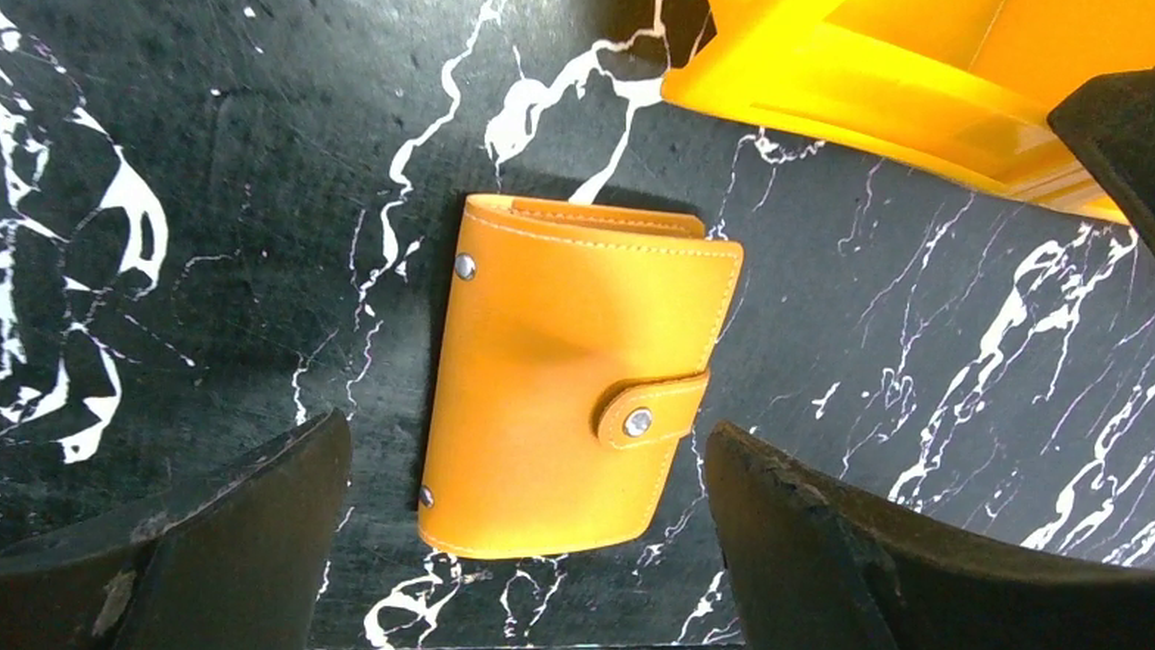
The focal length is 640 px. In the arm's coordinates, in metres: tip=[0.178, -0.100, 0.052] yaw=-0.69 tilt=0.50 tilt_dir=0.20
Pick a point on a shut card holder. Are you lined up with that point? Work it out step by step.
Shut card holder: at (569, 373)
Going straight down, the gripper lands at: (501, 389)
Error right in the image ≈ 0.017 m
Error up in the image ≈ 0.003 m
Image right, in the arm's axes = (cos(yaw), sin(yaw)) = (cos(-0.69), sin(-0.69)) = (0.771, -0.637)
Image up, in the arm's axes = (-sin(yaw), cos(yaw)) = (0.637, 0.771)
Move = error right × image right + error up × image up = 0.017 × (0.771, -0.637) + 0.003 × (0.637, 0.771) = (0.015, -0.009) m
Target = tip + move = (0.178, -0.100) + (0.015, -0.009) = (0.193, -0.109) m
Distance to move = √(0.015² + (-0.009)²) = 0.017 m
Lined up (within 0.02 m)? 0.017 < 0.02, so yes
